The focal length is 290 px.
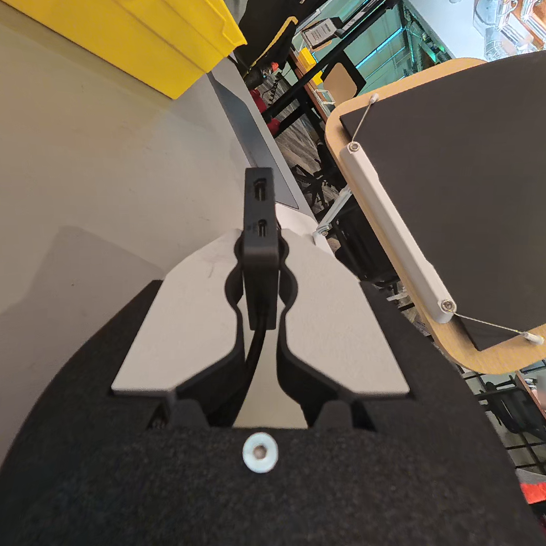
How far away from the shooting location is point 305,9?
1060mm

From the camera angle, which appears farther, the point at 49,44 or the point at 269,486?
the point at 49,44

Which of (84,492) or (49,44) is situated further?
(49,44)

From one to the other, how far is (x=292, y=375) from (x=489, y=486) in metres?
0.04

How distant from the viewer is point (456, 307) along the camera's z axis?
281mm

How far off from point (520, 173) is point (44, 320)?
1.446ft

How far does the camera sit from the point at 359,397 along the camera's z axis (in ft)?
0.21

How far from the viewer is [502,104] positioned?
340mm

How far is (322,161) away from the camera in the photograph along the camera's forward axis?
285.6cm

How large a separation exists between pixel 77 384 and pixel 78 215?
0.442ft

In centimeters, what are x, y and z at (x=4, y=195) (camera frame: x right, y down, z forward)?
(-13.4, -3.9, 13.5)

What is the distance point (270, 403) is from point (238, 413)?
3.8 cm

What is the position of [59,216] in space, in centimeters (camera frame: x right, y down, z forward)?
(-11.9, -3.2, 15.3)

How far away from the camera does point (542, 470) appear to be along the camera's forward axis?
4074 millimetres

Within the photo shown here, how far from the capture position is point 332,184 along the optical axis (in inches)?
114.82

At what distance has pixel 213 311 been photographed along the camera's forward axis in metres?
0.08

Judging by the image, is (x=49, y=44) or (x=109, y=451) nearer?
(x=109, y=451)

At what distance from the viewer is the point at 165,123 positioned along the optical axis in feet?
0.93

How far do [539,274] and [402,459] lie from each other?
0.34m

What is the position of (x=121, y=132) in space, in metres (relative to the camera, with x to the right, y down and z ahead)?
(-0.126, -0.117, 0.223)
